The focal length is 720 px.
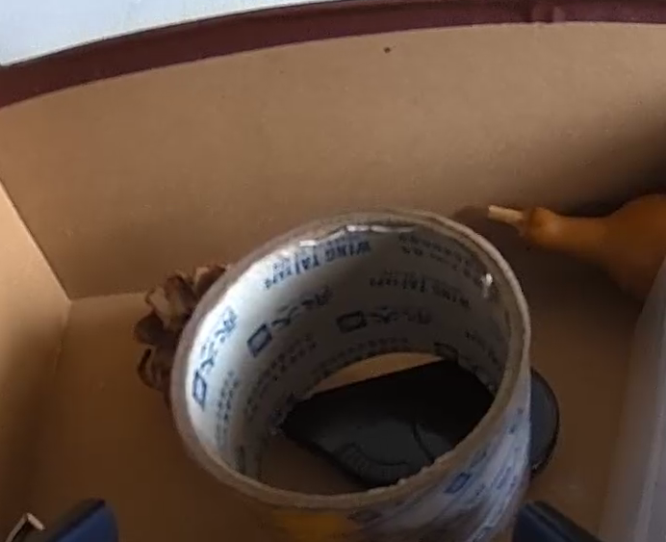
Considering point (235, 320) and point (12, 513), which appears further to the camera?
point (12, 513)

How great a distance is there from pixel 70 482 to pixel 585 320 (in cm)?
18.3

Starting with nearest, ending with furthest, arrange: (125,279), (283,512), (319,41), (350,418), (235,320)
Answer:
1. (283,512)
2. (235,320)
3. (319,41)
4. (350,418)
5. (125,279)

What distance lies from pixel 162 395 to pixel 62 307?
0.178 ft

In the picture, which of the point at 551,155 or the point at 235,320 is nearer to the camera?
the point at 235,320

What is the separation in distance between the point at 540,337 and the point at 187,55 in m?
0.145

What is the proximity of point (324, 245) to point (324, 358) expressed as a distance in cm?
4.1

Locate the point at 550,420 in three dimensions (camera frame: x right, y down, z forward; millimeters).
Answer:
(65, 43, 202)

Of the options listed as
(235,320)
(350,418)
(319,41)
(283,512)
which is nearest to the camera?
(283,512)

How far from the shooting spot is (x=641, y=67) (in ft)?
0.656

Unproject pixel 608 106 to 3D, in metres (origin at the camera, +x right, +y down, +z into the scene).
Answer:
(0.086, -0.053, 0.211)

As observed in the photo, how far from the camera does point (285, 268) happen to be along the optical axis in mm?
175

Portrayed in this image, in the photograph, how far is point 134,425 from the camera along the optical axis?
23.3cm

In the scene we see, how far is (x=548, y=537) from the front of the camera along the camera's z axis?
4.41 inches

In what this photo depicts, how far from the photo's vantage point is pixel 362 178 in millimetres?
229

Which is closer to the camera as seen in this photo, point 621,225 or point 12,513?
point 12,513

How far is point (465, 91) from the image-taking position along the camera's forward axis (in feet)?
0.682

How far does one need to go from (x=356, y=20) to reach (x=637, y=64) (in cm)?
8.6

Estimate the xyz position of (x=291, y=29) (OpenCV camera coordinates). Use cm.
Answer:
(-1.2, -6.8, 19.5)

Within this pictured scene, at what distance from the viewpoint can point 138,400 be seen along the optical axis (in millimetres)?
241

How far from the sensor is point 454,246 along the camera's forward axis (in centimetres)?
16.7

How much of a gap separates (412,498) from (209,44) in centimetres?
13.6

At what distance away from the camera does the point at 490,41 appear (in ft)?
0.643
